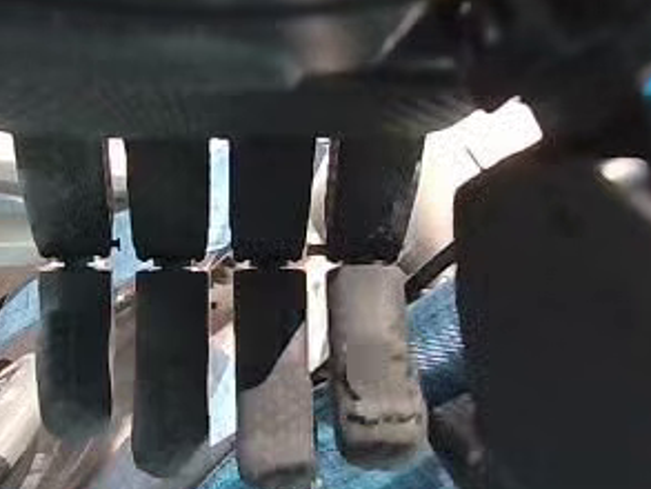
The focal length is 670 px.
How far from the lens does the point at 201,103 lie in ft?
0.235

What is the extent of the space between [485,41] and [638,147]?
0.053 feet

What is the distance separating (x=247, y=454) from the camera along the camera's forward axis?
0.121 metres

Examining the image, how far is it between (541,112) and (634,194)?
0.041 feet

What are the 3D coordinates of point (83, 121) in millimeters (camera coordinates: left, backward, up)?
(27, -74, 13)

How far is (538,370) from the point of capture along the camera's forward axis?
0.071 meters

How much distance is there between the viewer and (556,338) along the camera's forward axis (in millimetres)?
68

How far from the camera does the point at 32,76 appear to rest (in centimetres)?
6.1

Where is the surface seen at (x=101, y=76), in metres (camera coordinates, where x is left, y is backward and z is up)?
(0.020, -0.062, 0.015)

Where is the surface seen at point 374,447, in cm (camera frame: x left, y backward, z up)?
(-0.9, -11.7, -3.6)

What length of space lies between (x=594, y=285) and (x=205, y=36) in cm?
3.9

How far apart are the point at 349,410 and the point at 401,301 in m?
0.025

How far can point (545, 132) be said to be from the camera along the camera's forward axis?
0.218ft

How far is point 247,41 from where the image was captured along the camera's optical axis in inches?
2.33

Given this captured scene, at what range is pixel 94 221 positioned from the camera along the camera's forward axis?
12.6 cm

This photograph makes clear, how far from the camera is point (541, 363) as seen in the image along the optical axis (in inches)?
2.80

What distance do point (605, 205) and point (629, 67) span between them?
0.011 metres
